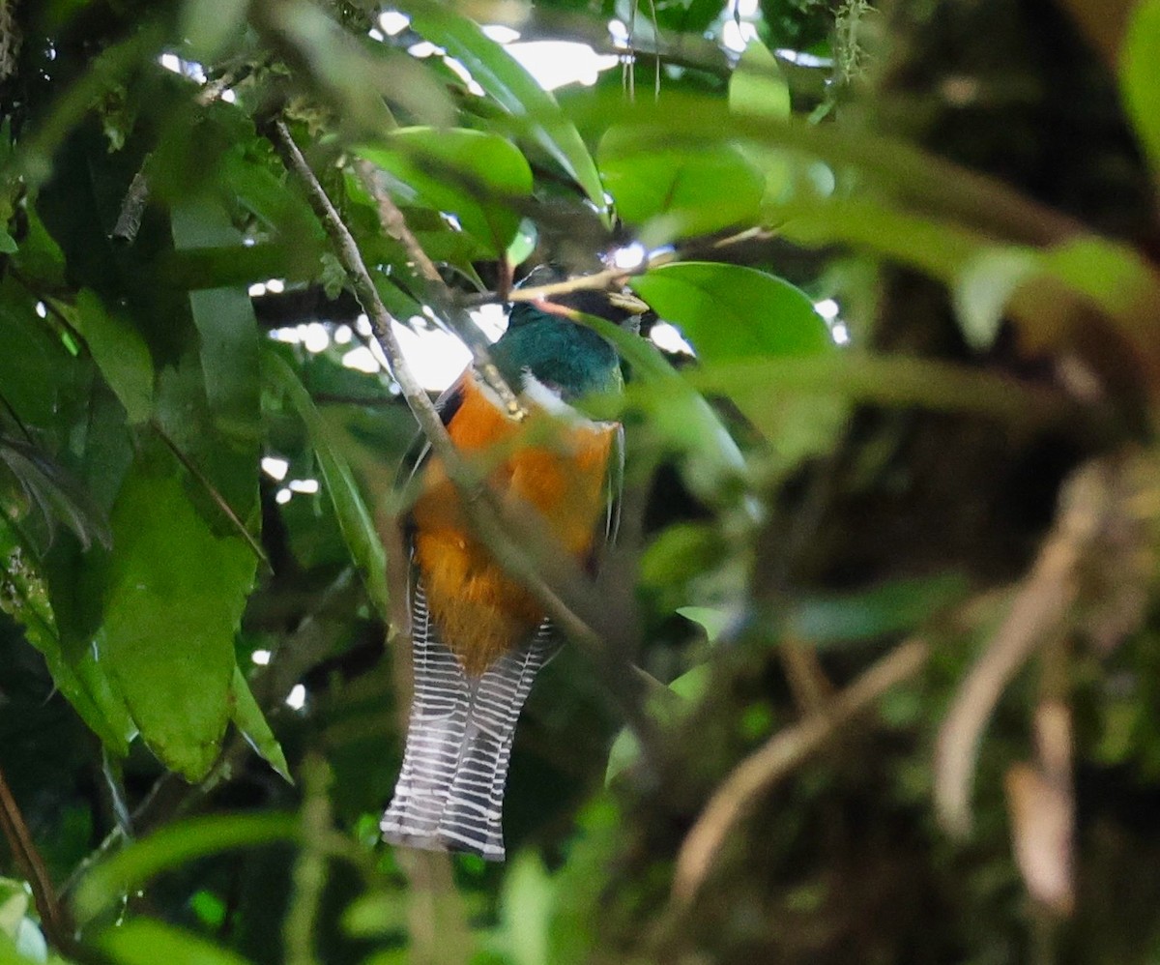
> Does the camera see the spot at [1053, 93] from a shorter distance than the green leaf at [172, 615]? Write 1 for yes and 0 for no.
1
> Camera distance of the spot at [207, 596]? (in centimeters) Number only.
81.7
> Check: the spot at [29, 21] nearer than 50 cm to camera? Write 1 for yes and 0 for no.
0
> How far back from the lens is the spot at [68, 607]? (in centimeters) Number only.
81.8
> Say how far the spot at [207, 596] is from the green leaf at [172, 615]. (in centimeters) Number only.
1.4
